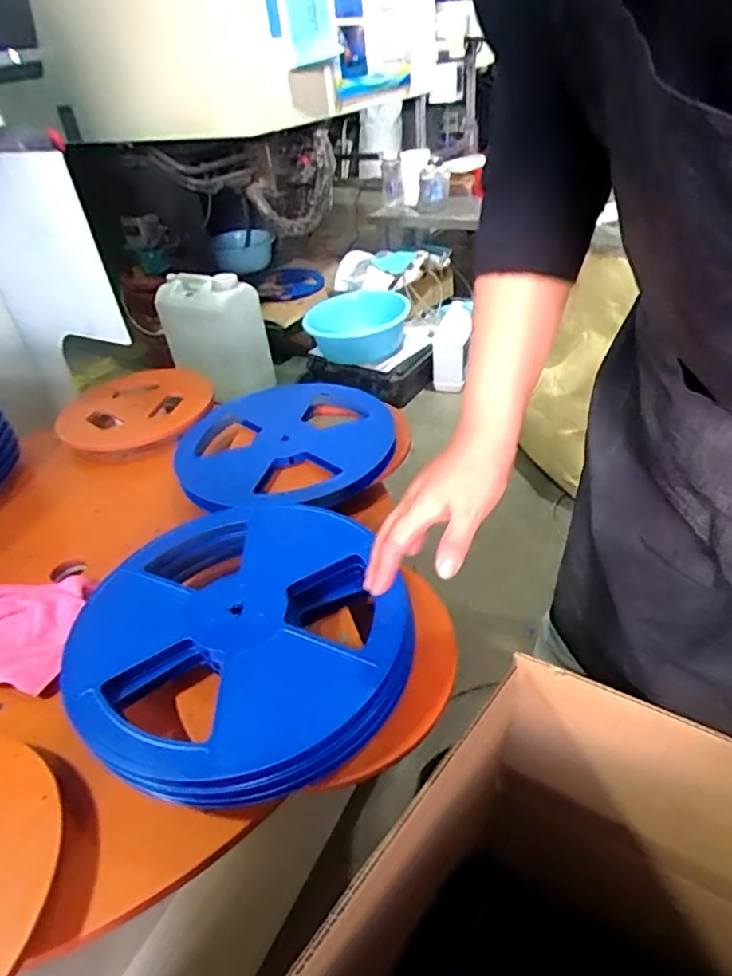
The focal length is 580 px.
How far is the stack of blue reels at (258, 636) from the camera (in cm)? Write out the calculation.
Endpoints: (63, 655), (413, 655)
Actual size ≈ 35.1 cm
Size in pixels = 413 − 63 = 350 px
Depth = focal length × actual size / size in pixels = 580 × 35.1 / 350 = 58.2 cm
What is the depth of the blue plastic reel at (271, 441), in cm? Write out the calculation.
Endpoints: (175, 451), (394, 445)
Actual size ≈ 33.4 cm
Size in pixels = √((394 − 175)² + (451 − 445)²) = 219 px
Depth = focal length × actual size / size in pixels = 580 × 33.4 / 219 = 88.5 cm
